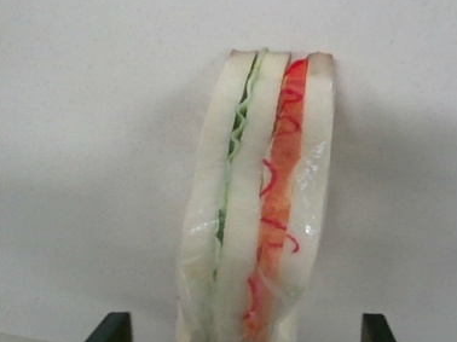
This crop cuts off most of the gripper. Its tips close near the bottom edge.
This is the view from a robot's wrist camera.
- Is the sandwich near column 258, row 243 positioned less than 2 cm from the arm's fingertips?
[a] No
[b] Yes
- [a] No
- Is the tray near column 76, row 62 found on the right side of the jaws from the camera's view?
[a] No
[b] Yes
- [a] No
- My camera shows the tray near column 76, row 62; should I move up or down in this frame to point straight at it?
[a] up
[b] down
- [a] up
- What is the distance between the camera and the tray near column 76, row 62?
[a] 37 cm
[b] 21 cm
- [b] 21 cm
